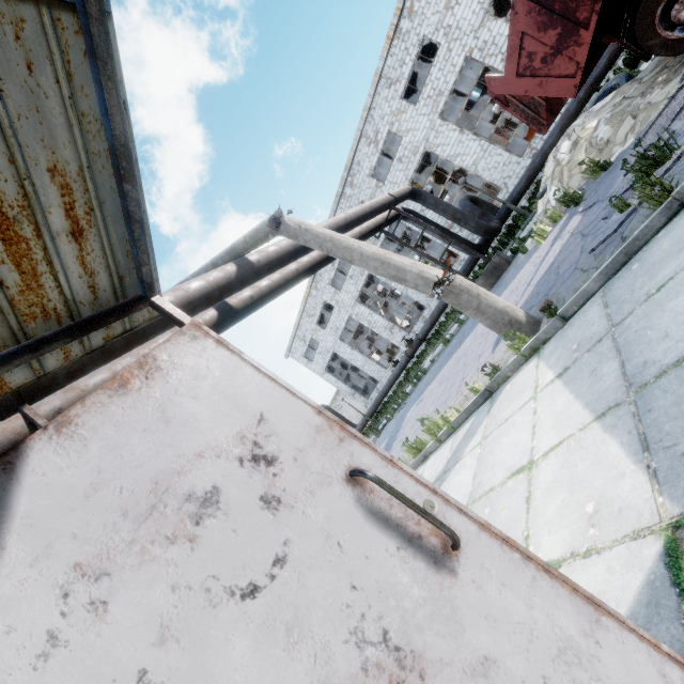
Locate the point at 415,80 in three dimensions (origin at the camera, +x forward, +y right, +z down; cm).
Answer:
(2431, 520, -1858)

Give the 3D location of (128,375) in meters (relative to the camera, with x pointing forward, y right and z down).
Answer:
(1.24, -0.77, 0.12)

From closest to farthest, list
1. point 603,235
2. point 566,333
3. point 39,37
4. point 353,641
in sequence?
point 353,641, point 39,37, point 566,333, point 603,235

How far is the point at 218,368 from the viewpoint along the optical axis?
1341 millimetres

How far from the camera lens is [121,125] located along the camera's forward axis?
1595 millimetres

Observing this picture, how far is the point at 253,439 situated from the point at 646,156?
574 centimetres

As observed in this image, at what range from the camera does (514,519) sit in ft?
8.99

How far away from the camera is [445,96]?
18.8m

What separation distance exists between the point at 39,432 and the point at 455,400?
7.02 metres

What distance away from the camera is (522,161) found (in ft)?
61.1

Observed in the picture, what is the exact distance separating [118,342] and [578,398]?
5.54m

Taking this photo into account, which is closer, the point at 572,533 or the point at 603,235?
the point at 572,533

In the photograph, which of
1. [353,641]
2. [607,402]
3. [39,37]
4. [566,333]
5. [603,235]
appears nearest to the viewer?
[353,641]

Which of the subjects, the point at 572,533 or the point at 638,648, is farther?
the point at 572,533

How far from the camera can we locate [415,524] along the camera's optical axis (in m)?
1.16

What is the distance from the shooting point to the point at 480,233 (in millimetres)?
14688

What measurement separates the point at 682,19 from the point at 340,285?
110 feet

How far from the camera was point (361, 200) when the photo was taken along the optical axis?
2378 centimetres

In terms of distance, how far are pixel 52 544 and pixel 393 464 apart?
1034 mm

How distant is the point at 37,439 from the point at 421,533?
1.25 metres

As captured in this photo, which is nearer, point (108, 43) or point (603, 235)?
point (108, 43)

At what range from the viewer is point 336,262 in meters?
27.2

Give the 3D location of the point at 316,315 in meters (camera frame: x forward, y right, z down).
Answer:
(30.88, -2.27, -2.36)
